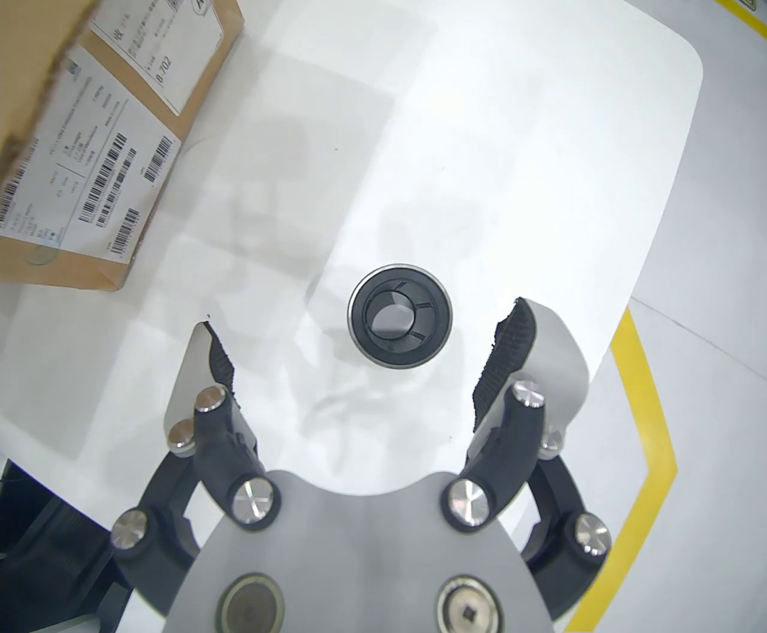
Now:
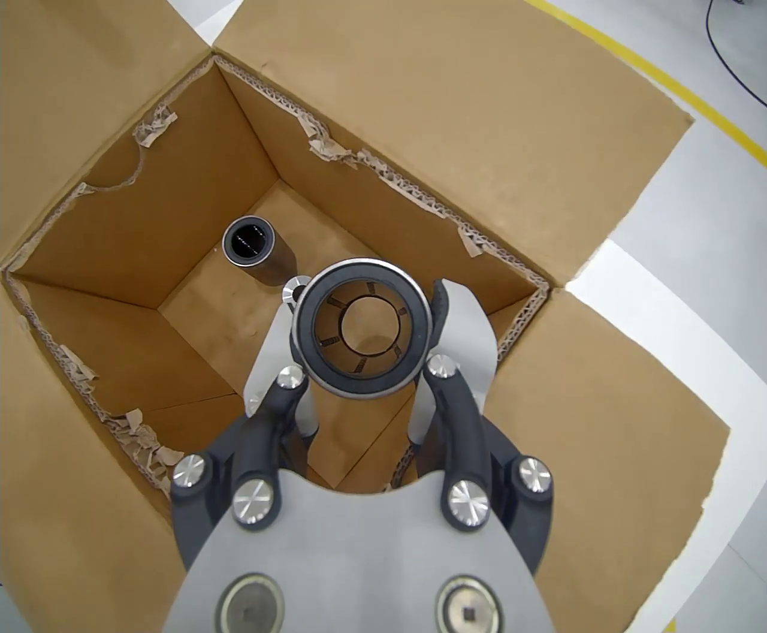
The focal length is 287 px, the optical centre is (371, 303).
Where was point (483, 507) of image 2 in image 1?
on the gripper
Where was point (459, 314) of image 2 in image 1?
moved
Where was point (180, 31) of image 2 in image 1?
out of view
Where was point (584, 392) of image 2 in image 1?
out of view
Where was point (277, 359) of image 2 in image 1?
moved
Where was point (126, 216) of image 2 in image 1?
out of view
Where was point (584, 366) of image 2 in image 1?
out of view
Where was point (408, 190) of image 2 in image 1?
out of view
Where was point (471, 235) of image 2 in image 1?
out of view
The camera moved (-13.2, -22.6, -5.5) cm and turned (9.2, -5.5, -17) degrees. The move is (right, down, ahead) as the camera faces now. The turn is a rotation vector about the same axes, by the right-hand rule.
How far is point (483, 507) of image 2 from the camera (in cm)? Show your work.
Match in image 1: it moves with the camera, so can't triangulate
Depth by eye ≈ 5.4 cm
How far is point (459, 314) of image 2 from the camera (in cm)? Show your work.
Match in image 1: it moved, so can't triangulate
Depth by eye ≈ 9.4 cm
